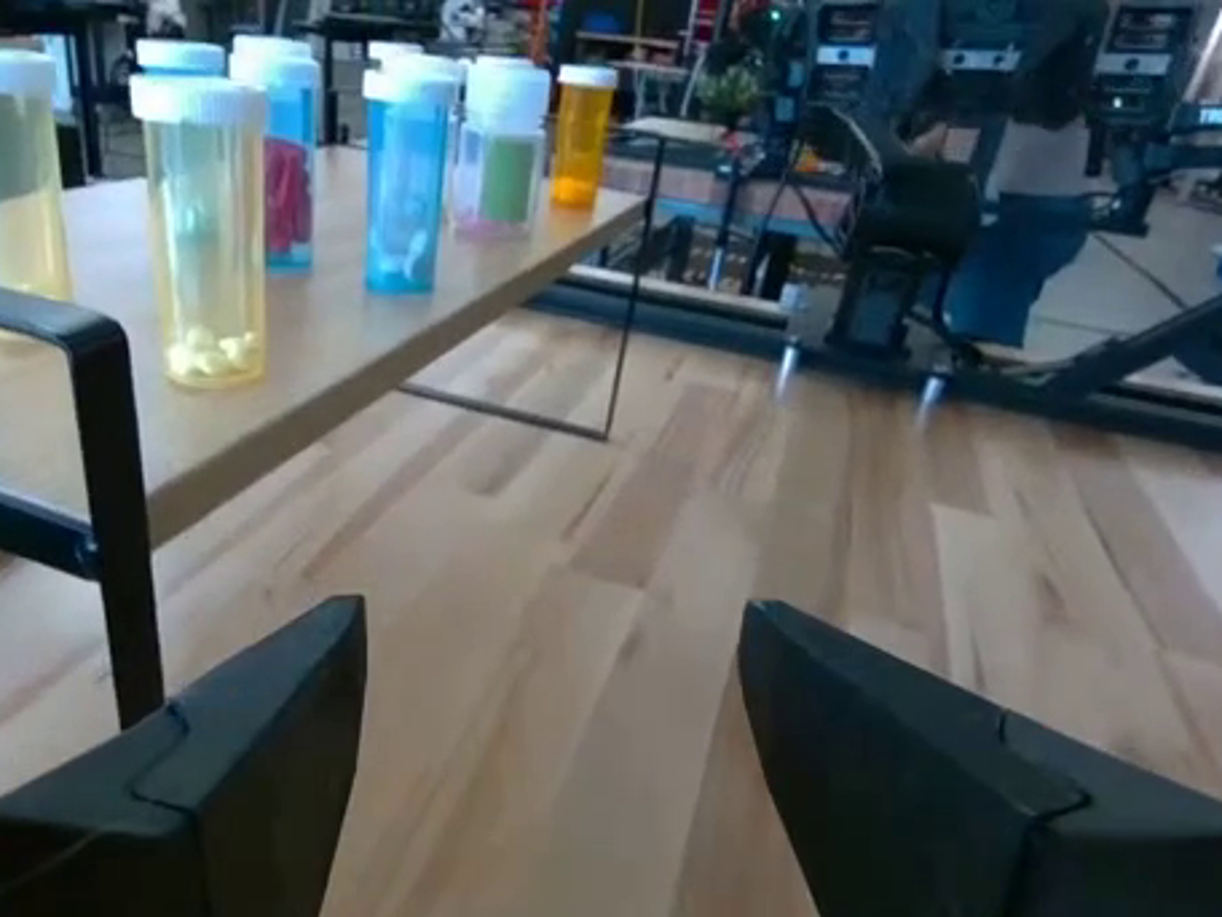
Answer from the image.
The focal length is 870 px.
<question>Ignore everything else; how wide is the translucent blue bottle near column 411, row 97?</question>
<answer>Somewhere near 2.3 cm.</answer>
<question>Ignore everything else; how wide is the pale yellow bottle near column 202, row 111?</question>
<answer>Somewhere near 2.3 cm.</answer>
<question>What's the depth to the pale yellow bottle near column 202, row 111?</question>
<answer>I'd estimate 16.4 cm.</answer>
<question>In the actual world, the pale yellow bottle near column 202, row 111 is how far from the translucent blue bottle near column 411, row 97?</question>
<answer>Best guess: 9.7 cm.</answer>
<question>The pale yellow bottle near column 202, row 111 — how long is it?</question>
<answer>Maybe 6.3 cm.</answer>
